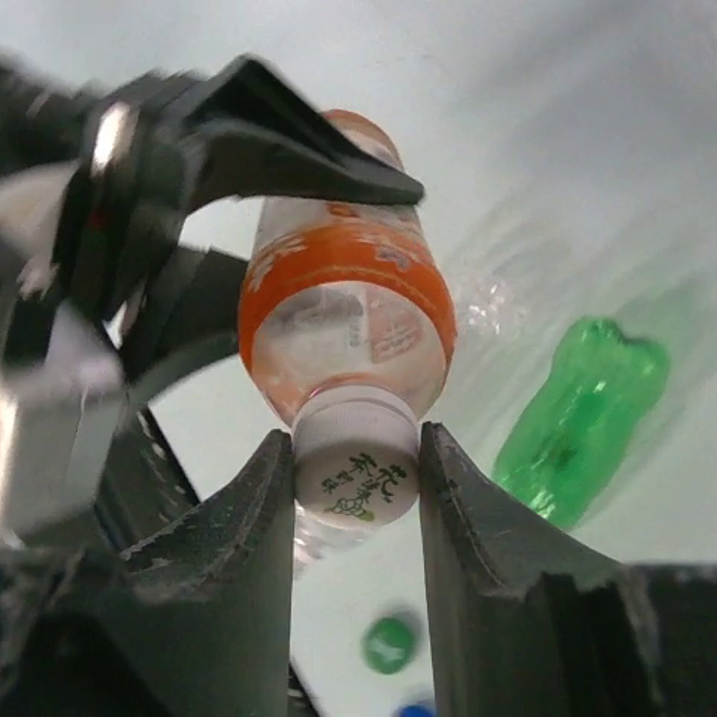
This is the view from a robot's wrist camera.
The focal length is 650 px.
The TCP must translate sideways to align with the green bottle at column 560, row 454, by 10.9 centimetres right.
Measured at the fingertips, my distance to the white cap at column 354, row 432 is 1.8 centimetres.
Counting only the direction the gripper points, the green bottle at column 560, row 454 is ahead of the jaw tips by 10.1 centimetres.
